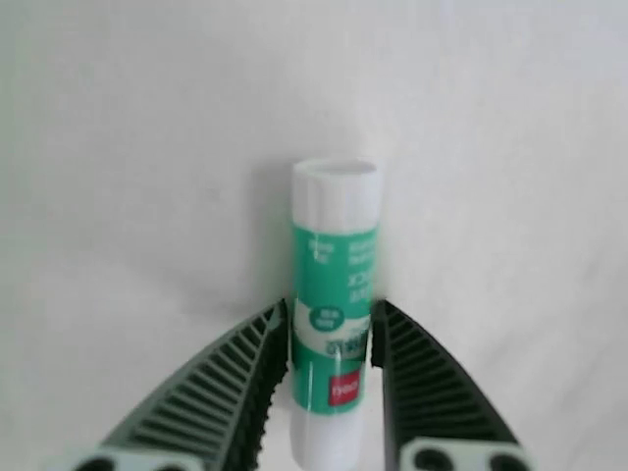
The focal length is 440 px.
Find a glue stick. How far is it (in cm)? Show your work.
Pixel: (336, 245)
Edge pixels: (292, 314), (370, 315)
Apparent size = sqrt((370 - 292)^2 + (315 - 314)^2) = 78 px
Real size: about 2.1 cm
Depth = focal length * real size / apparent size = 440 * 2.1 / 78 = 11.8 cm
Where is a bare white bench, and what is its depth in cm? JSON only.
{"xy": [117, 147], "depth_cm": 12.0}
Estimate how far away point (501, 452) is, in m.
0.075
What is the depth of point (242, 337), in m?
0.112
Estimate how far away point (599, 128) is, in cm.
12.3
